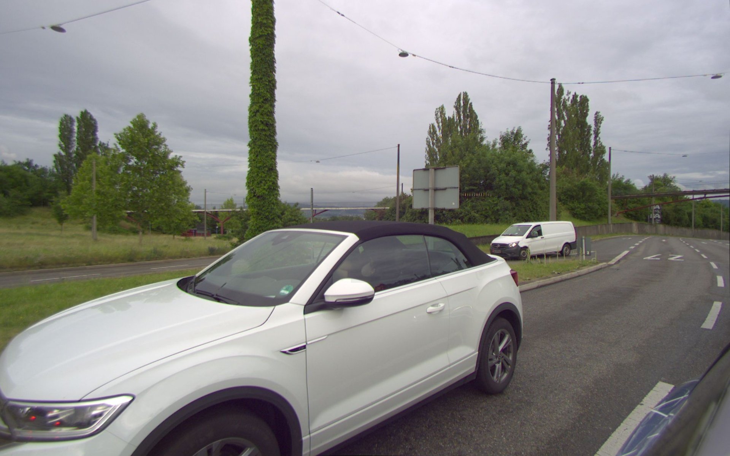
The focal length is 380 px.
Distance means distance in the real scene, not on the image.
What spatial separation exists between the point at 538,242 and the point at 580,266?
6.86m

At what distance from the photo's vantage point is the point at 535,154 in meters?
36.0

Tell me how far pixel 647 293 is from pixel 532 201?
85.6 feet

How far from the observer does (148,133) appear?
2999 cm

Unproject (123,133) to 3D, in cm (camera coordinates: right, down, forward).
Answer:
(-1856, -682, 2958)

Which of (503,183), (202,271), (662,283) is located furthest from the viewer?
(503,183)

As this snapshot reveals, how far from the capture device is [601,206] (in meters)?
47.0

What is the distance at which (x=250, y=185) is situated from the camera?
14.4m

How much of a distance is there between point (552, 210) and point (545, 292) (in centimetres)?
2275

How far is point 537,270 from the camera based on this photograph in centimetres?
1129

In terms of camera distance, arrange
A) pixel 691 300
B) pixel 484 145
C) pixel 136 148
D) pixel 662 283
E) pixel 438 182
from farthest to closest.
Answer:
pixel 484 145
pixel 136 148
pixel 438 182
pixel 662 283
pixel 691 300

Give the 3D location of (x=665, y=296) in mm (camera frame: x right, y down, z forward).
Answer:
(6531, 1509, 8082)

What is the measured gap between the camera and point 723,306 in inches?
279

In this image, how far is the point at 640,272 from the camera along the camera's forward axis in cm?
1234

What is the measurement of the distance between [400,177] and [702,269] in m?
31.2

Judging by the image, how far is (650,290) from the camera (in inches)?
350

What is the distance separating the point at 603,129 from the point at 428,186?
75.1 meters

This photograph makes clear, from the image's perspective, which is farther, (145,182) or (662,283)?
(145,182)

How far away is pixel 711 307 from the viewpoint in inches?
277

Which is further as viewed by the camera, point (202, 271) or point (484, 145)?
point (484, 145)

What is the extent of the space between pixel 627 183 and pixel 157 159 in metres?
82.8

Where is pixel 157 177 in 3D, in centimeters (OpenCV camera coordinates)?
(-1608, -350, 2992)

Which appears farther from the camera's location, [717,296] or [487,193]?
[487,193]
